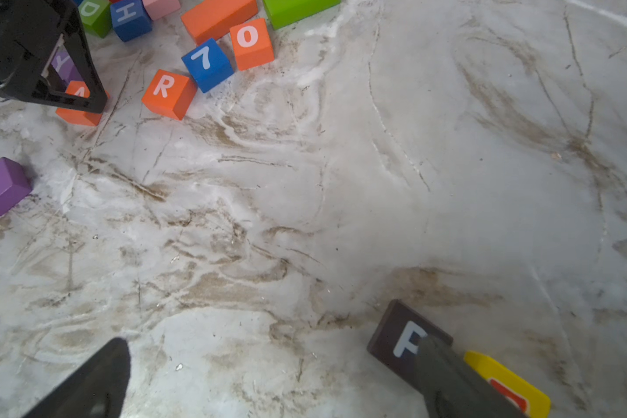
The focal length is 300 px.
Determine the physical width of the orange brick located at [249, 36]. In millimeters, please.

Roughly 29 millimeters.

How far away from the viewer does the orange brick located at [249, 36] sit? In millimeters, please.

Roughly 228 millimeters.

